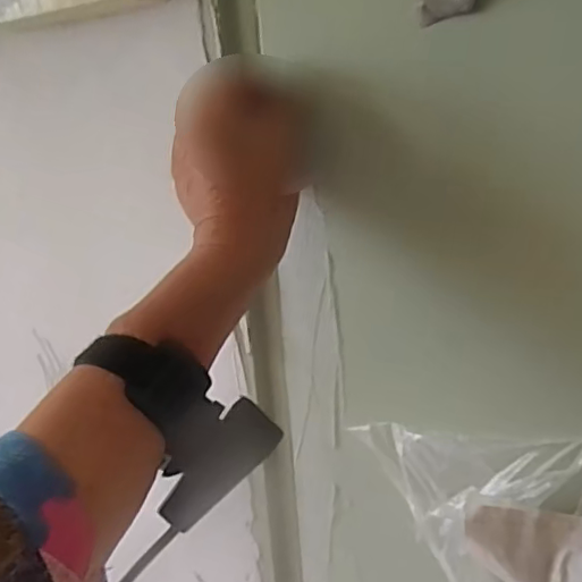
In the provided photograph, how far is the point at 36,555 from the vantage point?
0.766 ft

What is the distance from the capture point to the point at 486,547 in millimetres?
383

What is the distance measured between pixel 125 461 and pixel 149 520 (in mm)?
51

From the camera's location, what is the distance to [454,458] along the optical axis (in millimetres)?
403

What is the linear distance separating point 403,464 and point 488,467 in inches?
2.16

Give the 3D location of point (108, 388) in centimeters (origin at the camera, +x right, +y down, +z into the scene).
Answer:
(-8.0, 4.2, 27.9)

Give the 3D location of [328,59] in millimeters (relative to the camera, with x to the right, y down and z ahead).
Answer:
(21, -138, 397)

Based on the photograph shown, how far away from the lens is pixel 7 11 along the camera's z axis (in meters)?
0.467

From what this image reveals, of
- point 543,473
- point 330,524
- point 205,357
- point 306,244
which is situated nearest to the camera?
point 205,357

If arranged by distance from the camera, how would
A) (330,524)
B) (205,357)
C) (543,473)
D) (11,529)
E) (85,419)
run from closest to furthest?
(11,529), (85,419), (205,357), (543,473), (330,524)

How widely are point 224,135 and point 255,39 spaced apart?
9.5 centimetres

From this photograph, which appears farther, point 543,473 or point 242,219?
point 543,473

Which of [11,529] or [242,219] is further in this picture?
[242,219]

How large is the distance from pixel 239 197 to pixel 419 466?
8.01 inches

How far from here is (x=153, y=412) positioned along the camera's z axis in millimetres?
289

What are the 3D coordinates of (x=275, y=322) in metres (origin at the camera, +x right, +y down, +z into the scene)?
(-0.013, 0.023, 0.474)

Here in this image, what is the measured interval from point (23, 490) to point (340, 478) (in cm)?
28.4

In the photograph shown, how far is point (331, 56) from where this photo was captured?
0.397m

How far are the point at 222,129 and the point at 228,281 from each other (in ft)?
0.271

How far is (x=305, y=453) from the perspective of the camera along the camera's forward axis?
0.497 metres

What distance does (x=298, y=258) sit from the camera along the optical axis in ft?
1.424

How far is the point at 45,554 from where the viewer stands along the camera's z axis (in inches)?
9.23

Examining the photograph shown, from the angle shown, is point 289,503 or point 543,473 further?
point 289,503
